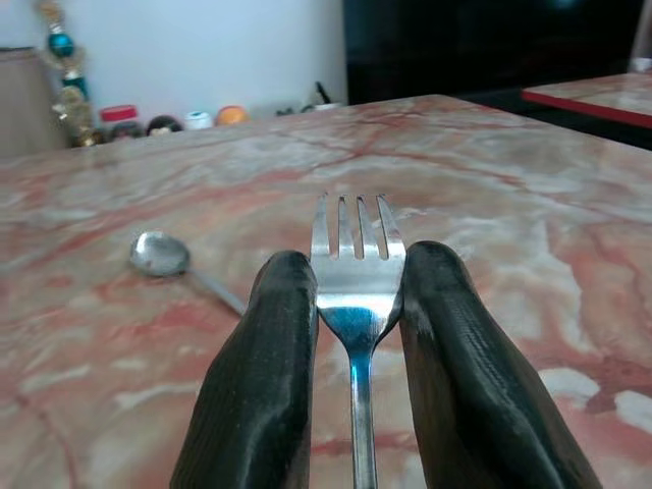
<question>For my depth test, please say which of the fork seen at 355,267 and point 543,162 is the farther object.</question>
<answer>Point 543,162.</answer>
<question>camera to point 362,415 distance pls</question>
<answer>8.8 cm.</answer>
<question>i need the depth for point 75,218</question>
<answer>45.7 cm.</answer>
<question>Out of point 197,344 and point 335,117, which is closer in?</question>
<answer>Point 197,344.</answer>
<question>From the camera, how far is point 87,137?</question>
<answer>116.7 cm.</answer>
